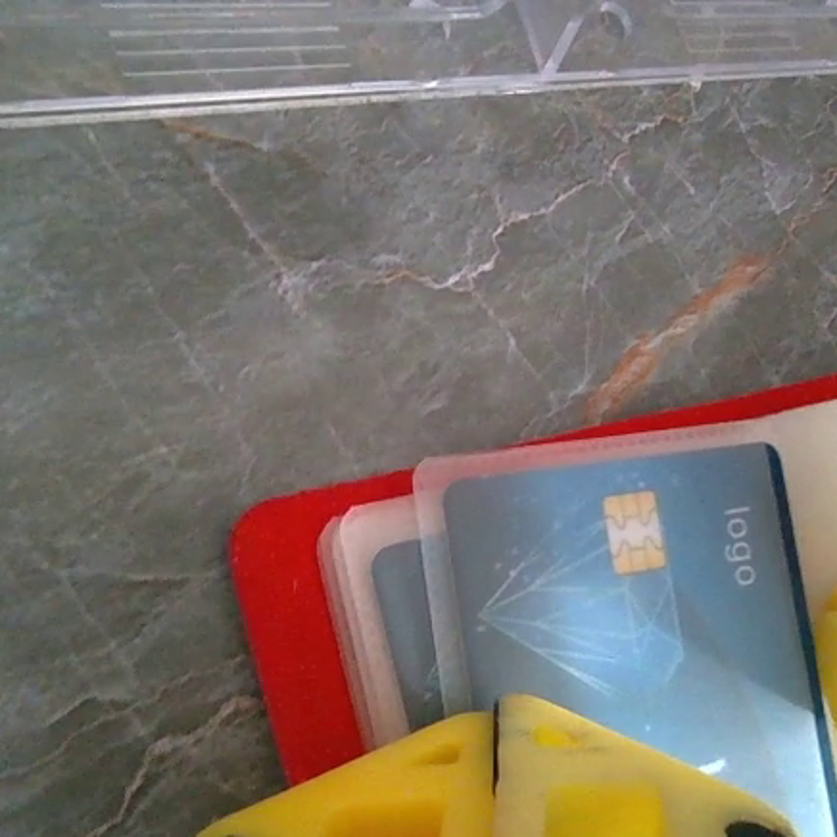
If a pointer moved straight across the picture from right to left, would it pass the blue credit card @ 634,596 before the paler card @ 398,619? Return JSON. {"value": "yes"}
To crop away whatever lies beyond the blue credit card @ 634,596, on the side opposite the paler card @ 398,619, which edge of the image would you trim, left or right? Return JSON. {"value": "right"}
